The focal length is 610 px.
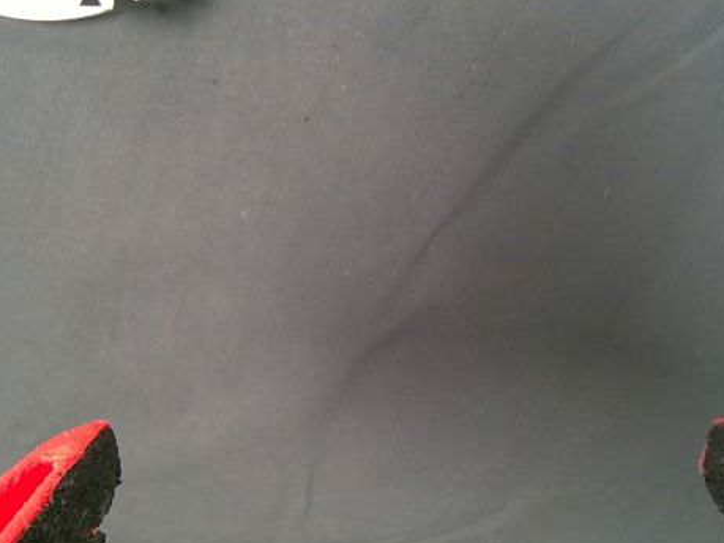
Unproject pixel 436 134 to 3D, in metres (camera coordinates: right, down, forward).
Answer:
(0.023, -0.043, 0.193)

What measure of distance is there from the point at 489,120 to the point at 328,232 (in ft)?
0.206

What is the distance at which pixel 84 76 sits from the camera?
7.47 inches

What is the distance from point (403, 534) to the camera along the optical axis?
0.254 m

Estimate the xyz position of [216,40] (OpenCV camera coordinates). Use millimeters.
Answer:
(-44, -69, 185)

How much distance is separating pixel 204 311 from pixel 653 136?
0.161 meters

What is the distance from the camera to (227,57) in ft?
0.612

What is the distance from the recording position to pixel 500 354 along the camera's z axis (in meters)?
0.220

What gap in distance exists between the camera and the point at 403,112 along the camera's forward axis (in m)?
0.191

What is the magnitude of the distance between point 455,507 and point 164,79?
7.64 inches

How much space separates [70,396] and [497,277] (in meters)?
0.169

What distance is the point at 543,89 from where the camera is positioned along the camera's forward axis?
0.614 feet

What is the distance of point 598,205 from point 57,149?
178 millimetres

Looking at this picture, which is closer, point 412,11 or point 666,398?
point 412,11

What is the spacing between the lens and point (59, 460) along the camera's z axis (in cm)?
8.0

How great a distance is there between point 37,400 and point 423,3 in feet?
0.662

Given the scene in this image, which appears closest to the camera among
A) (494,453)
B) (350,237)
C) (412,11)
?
(412,11)

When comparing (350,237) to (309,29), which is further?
(350,237)

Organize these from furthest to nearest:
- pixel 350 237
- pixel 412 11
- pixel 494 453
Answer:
pixel 494 453, pixel 350 237, pixel 412 11

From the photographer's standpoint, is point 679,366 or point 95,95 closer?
point 95,95

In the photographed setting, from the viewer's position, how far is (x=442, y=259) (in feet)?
0.683

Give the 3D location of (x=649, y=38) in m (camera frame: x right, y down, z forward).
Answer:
(0.084, -0.068, 0.181)

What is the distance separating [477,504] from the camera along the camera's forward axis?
0.246 meters
